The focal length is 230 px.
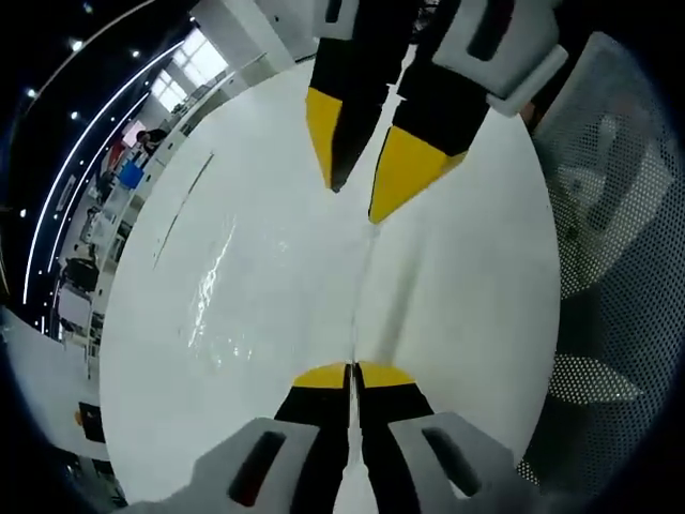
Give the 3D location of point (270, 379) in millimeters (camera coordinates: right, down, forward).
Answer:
(-66, 101, 163)

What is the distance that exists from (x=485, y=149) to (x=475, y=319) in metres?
0.159

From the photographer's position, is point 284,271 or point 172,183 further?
point 172,183

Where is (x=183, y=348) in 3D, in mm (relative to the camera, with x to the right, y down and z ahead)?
(-215, 116, 220)

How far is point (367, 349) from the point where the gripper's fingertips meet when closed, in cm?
3.0

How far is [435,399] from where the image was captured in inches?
4.60

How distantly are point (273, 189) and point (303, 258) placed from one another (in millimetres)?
117

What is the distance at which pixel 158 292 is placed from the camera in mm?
300

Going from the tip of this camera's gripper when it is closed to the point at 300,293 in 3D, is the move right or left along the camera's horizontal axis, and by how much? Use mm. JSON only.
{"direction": "left", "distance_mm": 38}

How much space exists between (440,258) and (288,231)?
0.143 m

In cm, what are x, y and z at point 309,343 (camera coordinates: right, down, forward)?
(-3.0, 6.4, 16.4)

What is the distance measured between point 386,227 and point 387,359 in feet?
0.328

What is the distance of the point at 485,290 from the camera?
0.131 metres

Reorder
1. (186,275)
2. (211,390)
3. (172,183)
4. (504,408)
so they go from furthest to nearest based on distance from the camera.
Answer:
(172,183), (186,275), (211,390), (504,408)

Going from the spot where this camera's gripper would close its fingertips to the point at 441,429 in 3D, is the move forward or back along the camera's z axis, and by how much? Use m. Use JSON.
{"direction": "back", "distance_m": 0.076}

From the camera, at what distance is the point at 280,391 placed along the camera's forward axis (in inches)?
6.14

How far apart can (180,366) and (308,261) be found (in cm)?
23.4

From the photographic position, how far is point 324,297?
0.175m

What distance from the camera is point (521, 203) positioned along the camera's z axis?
0.140 metres

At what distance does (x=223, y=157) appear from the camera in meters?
0.386

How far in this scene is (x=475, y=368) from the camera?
0.377 feet

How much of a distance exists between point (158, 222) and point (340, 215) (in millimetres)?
554

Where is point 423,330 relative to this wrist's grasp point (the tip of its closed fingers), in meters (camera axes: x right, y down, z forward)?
(0.051, -0.004, 0.014)

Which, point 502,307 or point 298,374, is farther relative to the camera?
point 298,374

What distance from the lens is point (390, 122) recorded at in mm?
231

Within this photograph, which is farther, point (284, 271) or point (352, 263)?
point (284, 271)

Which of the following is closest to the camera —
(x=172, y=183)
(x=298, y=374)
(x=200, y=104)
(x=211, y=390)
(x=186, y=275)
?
(x=298, y=374)
